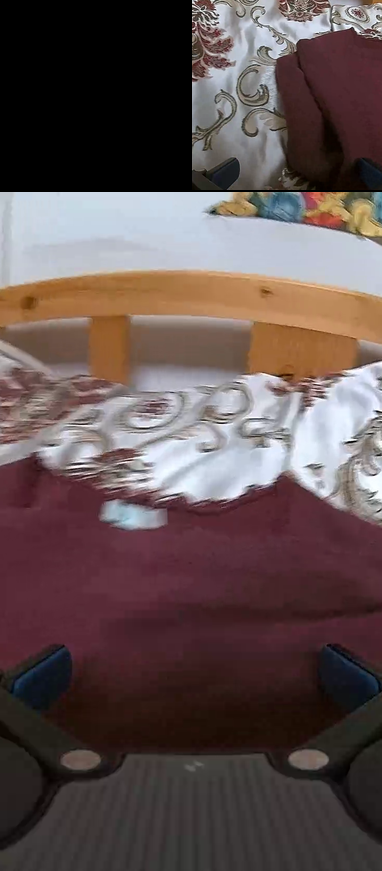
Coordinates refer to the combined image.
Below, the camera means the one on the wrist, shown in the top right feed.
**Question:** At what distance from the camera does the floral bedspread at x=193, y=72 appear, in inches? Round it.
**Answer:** Somewhere near 9 in.

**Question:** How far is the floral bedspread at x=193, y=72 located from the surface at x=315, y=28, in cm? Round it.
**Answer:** Roughly 25 cm in a straight line.

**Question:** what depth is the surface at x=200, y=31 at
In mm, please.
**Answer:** I'd say 256 mm.

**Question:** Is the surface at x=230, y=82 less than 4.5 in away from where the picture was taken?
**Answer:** No.

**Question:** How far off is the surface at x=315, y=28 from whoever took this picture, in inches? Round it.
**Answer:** Approximately 14 in.

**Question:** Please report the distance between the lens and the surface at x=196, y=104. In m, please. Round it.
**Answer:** 0.20 m.

